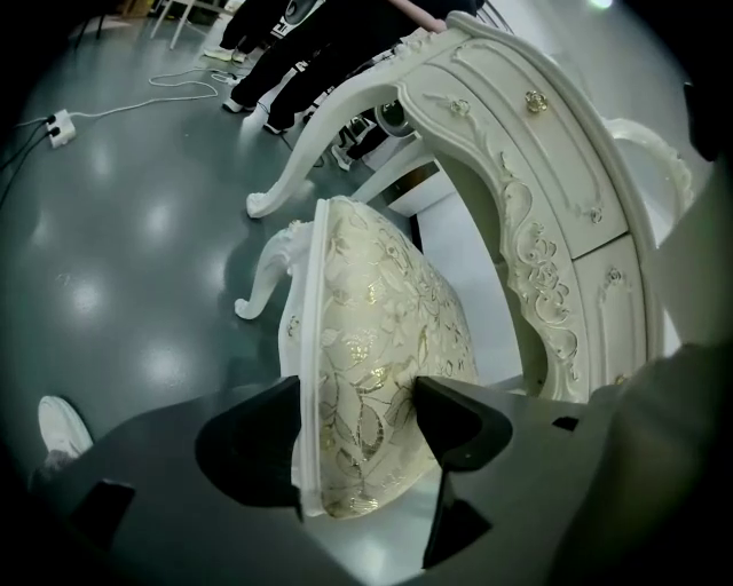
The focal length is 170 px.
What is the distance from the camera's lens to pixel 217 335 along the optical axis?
0.338 meters

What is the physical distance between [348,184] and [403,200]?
2.950 ft

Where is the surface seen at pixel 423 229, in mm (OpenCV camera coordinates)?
(650, -718, 1866)

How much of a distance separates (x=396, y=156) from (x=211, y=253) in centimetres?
67.3

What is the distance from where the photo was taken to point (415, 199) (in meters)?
1.802

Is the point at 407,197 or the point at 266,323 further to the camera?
the point at 407,197

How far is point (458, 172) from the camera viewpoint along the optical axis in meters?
0.411

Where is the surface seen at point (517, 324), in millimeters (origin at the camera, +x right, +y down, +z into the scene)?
(455, 99, 420)

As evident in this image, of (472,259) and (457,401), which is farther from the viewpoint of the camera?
(472,259)

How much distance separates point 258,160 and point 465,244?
5.339 ft

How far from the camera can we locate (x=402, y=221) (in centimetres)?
189.5

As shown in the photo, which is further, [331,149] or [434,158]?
[331,149]

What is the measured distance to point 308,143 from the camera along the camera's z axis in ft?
1.046

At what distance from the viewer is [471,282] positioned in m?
1.247

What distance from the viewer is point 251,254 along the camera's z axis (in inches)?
18.59

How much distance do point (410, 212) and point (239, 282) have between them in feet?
6.689

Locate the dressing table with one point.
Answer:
(537, 195)

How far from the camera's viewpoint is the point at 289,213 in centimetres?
63.7
